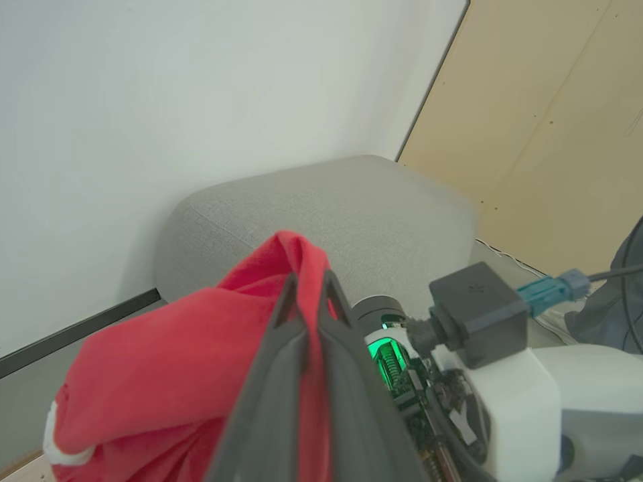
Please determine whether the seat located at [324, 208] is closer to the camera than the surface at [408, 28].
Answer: Yes
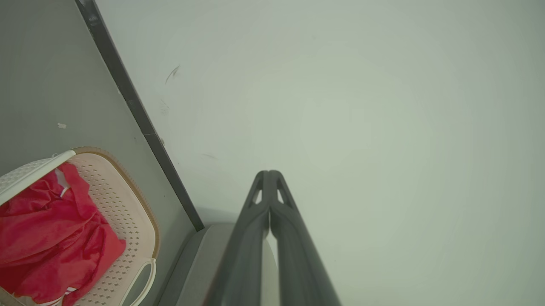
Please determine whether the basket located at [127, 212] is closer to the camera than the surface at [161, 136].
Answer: Yes
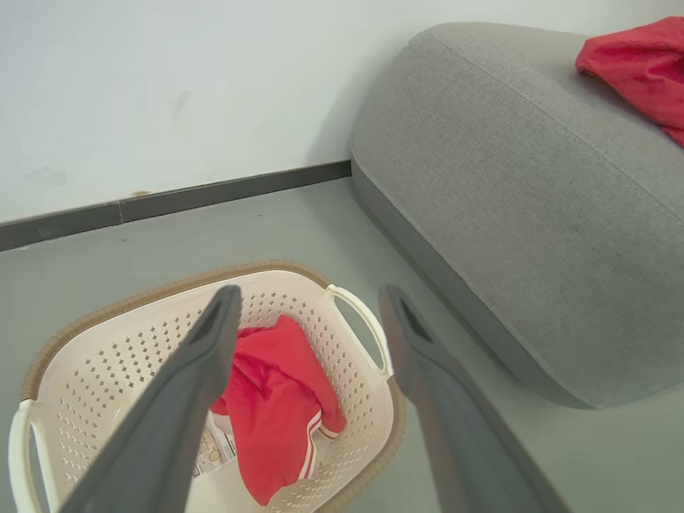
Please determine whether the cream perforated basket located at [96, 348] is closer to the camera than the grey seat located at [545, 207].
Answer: Yes
